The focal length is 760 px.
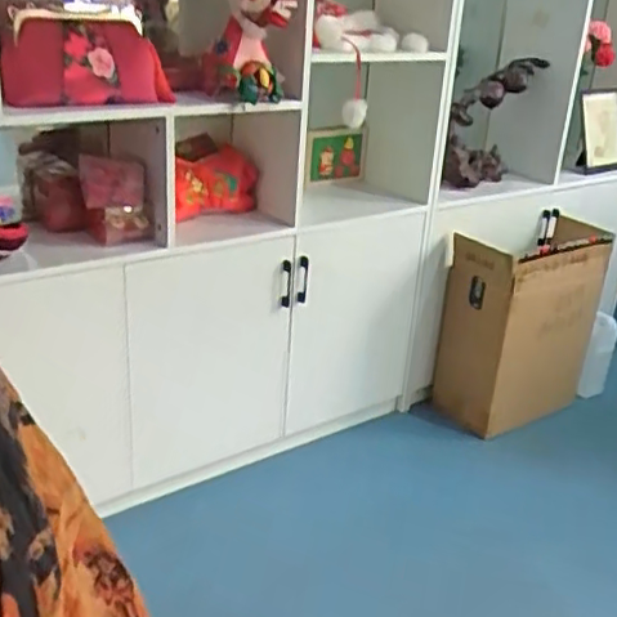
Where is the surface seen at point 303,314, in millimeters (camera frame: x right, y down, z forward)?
(-12, 15, 1807)

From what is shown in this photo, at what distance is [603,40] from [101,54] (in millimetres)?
1395

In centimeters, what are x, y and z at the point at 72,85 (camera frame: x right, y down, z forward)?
(-42.2, -39.9, 137.7)

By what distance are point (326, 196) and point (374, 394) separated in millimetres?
537

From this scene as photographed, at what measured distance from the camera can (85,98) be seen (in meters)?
1.393

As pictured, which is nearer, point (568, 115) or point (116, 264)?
point (116, 264)

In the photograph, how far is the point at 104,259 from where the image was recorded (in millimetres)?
1510

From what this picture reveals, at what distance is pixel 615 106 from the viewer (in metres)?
2.328

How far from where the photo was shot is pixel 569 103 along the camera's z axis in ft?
7.231

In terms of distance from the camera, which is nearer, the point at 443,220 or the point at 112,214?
the point at 112,214

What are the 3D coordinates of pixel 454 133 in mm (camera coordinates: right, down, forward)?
(391, -470, 2038)

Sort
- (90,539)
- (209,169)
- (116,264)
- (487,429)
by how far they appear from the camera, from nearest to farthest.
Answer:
1. (90,539)
2. (116,264)
3. (209,169)
4. (487,429)

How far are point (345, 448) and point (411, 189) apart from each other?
0.734 m

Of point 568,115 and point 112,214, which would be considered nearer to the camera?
point 112,214

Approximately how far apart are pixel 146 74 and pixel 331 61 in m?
0.401

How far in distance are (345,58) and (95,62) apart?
0.518 meters

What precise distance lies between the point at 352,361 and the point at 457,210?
49.1 centimetres

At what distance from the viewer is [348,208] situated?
200.3 centimetres

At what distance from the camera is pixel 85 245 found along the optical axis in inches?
60.70

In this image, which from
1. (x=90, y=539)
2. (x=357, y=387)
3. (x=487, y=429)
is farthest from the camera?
(x=487, y=429)

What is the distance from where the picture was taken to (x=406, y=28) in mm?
1806

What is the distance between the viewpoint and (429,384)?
2.212m

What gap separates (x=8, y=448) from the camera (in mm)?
236
